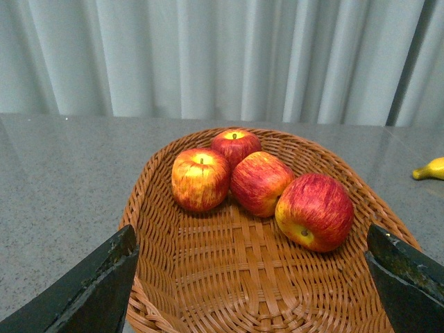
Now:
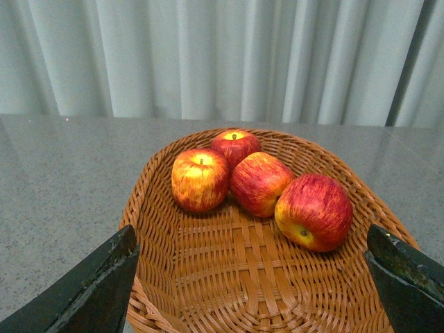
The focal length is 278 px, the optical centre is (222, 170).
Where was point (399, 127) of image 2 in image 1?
[400, 126]
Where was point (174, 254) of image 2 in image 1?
[174, 254]
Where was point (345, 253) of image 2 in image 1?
[346, 253]
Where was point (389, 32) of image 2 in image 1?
[390, 31]
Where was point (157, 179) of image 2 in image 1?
[157, 178]
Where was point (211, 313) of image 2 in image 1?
[212, 313]
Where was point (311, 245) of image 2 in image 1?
[311, 245]
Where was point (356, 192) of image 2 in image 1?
[357, 192]
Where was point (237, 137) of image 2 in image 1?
[237, 137]
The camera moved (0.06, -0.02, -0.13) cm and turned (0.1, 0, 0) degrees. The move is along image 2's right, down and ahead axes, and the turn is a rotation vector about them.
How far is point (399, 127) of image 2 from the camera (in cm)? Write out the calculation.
In image 1: (400, 126)
Lens distortion: small
With the camera's turn undone = (400, 126) rotated by (-0.1, 0, 0) degrees = (400, 126)
Parallax in x = 400 - 399 = 1 px, too small to triangulate
Estimated depth ≈ 64.2 cm
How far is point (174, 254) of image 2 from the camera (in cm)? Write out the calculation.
In image 1: (174, 254)
Lens distortion: small
With the camera's turn undone = (174, 254) rotated by (-0.1, 0, 0) degrees = (174, 255)
Parallax in y = 255 - 254 = 1 px, too small to triangulate
Estimated depth ≈ 27.0 cm
